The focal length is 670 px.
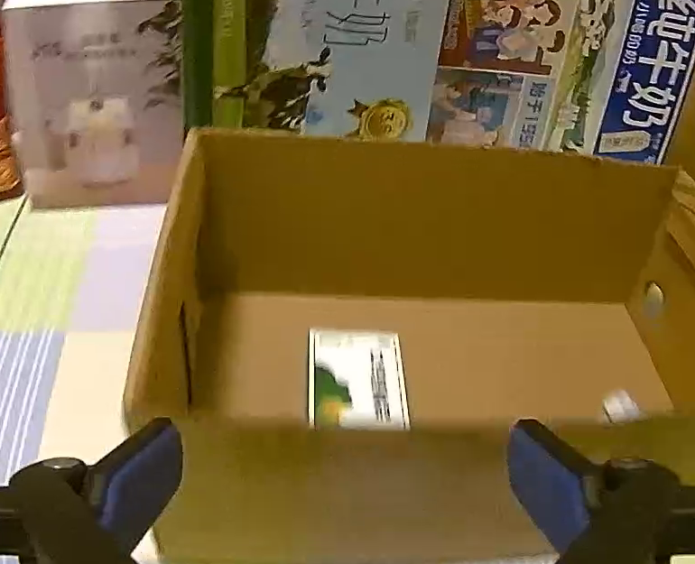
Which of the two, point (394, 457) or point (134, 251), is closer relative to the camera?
point (394, 457)

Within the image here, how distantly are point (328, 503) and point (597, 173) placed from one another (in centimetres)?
28.0

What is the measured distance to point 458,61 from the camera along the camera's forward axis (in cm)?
56.3

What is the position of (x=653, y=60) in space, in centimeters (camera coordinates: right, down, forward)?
(29.4, -21.1, 57.7)

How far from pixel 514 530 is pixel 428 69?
1.198 ft

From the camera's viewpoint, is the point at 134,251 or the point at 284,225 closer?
the point at 284,225

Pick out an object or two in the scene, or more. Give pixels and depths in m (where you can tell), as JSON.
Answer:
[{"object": "white humidifier box", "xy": [95, 83], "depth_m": 0.462}, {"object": "white plug adapter", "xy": [620, 405]}, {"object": "open brown cardboard box", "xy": [420, 200], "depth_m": 0.427}]

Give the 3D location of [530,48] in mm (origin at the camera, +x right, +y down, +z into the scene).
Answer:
(163, -208, 560)

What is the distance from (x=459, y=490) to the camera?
271 mm

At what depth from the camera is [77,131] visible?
0.484 metres

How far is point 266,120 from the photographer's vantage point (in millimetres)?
521

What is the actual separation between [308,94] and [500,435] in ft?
1.141

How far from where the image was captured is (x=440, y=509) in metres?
0.283

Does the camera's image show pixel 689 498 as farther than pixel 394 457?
No

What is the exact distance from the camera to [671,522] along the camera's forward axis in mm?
82

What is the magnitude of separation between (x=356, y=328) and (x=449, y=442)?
8.53 inches

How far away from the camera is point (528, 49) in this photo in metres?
0.562

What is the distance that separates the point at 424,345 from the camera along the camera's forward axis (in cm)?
45.4
